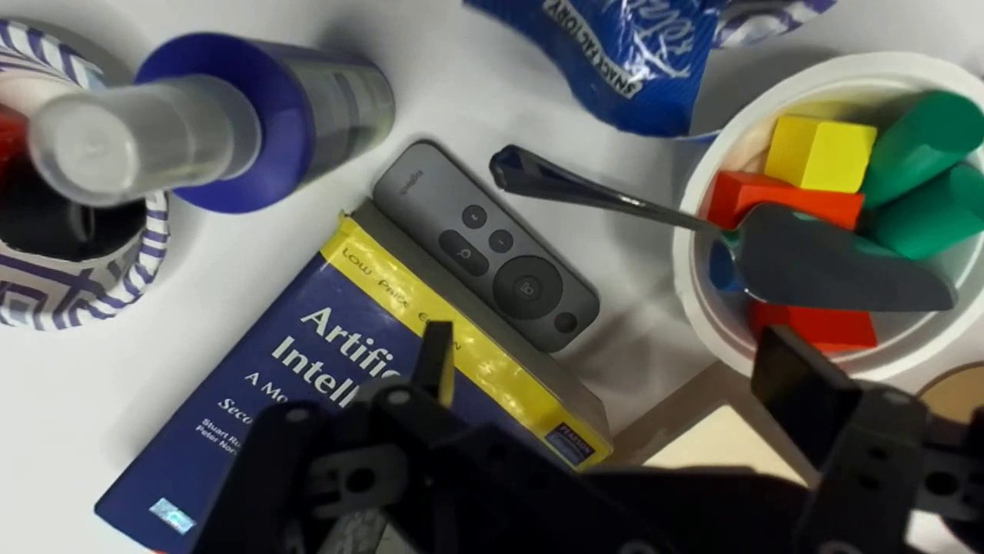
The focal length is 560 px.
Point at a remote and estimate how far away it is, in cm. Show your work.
Position in the image: (492, 254)
Edge pixels: (393, 163), (582, 332)
Apparent span = √((582 − 393)² + (332 − 163)²) = 254 px
Real span ≈ 13.9 cm
Distance = focal length × real span ÷ apparent span = 560 × 13.9 ÷ 254 = 30.6 cm
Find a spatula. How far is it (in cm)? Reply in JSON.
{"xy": [838, 262], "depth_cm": 25.9}
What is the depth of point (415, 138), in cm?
29.2
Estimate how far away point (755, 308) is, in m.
0.28
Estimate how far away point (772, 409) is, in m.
0.15
